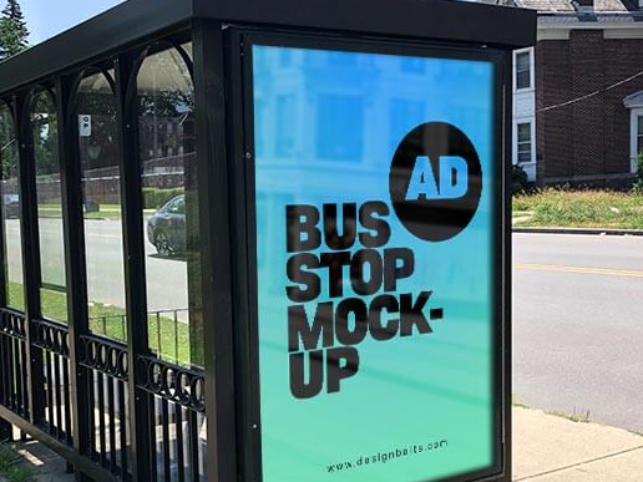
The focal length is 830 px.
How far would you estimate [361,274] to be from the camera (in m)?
3.38

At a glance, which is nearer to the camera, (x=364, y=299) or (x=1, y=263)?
(x=364, y=299)

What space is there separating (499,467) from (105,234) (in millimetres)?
2228

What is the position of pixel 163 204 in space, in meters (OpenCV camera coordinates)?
(-0.73, -0.17, 3.83)

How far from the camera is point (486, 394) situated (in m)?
3.80

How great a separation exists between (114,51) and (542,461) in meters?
3.37

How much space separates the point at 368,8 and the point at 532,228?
862 inches

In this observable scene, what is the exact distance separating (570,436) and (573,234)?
58.4ft

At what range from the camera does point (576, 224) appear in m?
23.9

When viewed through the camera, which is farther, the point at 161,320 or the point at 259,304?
the point at 161,320

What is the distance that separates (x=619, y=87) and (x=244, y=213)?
34125mm

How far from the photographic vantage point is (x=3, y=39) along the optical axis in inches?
2741

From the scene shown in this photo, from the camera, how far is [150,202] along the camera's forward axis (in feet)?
12.5

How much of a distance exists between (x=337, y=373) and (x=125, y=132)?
1410 mm

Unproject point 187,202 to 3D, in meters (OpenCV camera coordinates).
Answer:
(-0.61, -0.17, 3.76)

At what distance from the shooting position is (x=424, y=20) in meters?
3.40

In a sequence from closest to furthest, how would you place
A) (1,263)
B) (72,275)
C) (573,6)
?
(72,275) < (1,263) < (573,6)

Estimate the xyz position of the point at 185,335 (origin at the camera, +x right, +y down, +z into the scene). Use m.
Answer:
(-0.62, 0.43, 3.78)

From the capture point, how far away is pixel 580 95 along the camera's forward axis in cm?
3374

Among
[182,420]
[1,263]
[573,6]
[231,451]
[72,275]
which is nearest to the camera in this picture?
[231,451]

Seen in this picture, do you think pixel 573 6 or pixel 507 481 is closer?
pixel 507 481

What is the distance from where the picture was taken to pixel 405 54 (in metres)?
3.43

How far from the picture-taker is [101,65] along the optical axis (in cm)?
390
